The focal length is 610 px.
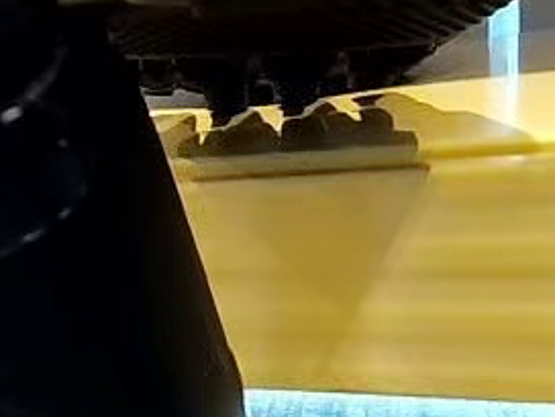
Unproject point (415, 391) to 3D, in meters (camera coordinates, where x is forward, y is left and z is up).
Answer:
(0.112, -0.024, -0.032)

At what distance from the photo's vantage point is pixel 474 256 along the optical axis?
0.343 feet

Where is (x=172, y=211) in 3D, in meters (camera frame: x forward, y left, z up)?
(0.070, 0.012, 0.000)

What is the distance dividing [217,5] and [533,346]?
0.081 metres

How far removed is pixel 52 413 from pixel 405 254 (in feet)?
0.212

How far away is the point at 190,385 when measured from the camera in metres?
0.071

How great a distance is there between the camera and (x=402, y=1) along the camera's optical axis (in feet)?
0.230

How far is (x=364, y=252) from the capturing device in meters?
0.108

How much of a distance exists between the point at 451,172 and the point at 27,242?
70mm

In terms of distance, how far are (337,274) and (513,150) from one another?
35 mm

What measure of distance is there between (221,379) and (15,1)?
0.049 m

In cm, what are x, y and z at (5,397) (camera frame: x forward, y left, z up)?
(5.9, 2.7, -1.9)

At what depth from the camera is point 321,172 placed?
0.107 metres

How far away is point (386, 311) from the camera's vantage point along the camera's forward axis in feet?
0.359

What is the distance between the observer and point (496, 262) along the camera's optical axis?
4.12 inches

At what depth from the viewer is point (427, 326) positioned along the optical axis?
0.109 metres

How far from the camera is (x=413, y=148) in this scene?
106mm
